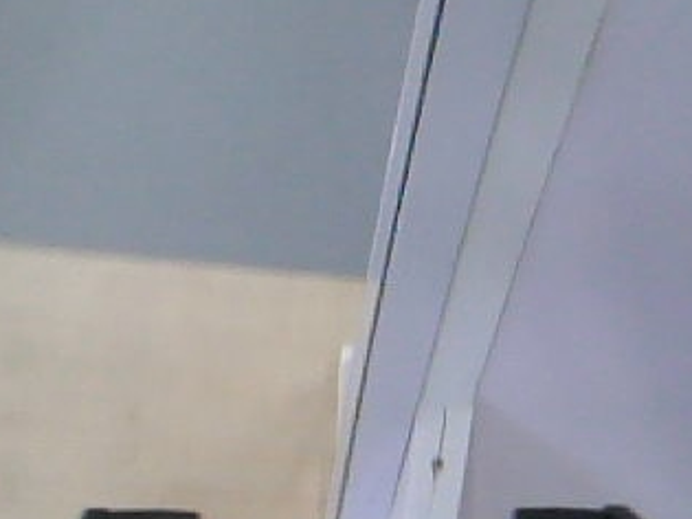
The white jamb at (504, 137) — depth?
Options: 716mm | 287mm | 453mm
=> 453mm
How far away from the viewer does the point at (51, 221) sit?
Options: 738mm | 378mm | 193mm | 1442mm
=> 1442mm
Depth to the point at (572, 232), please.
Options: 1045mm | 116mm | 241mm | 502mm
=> 502mm
